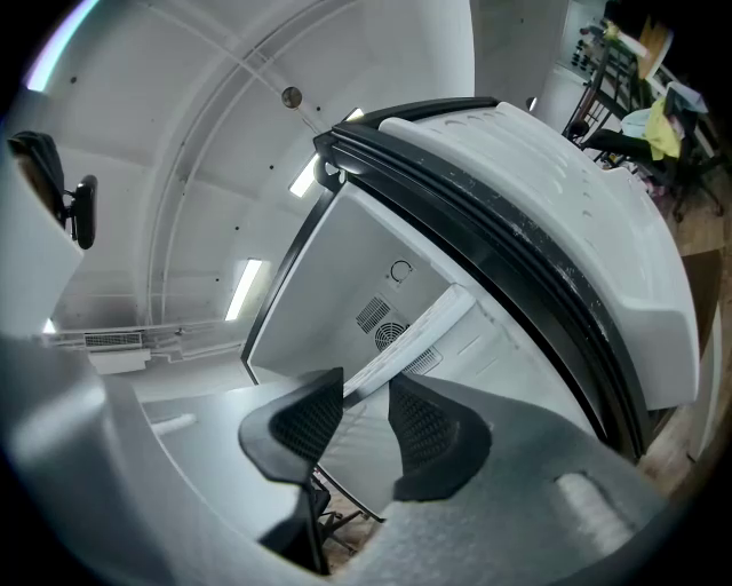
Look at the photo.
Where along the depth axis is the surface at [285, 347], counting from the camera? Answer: 12.9 in
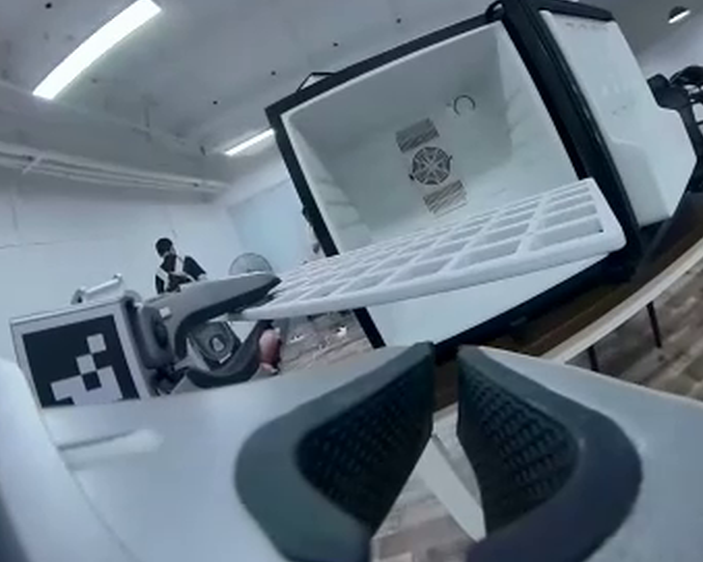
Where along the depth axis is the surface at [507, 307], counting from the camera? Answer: 16.9 in
